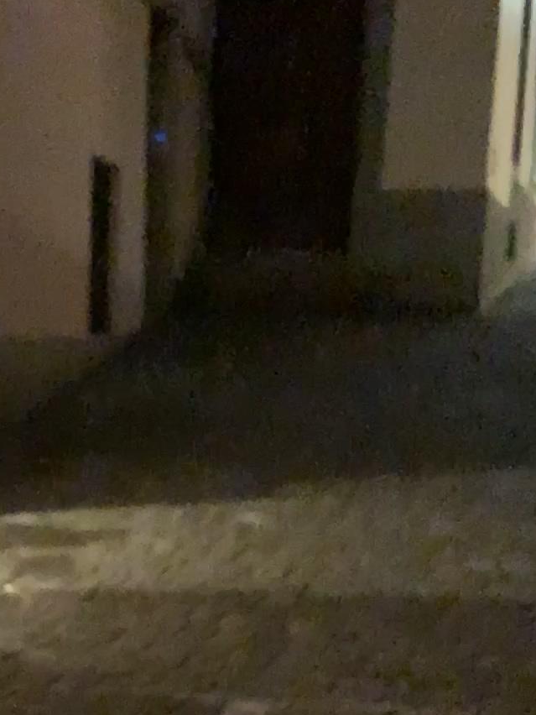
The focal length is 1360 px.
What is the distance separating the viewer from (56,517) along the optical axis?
173 inches

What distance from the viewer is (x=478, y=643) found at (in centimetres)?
337

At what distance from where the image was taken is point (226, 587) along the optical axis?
148 inches

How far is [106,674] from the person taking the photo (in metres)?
3.12
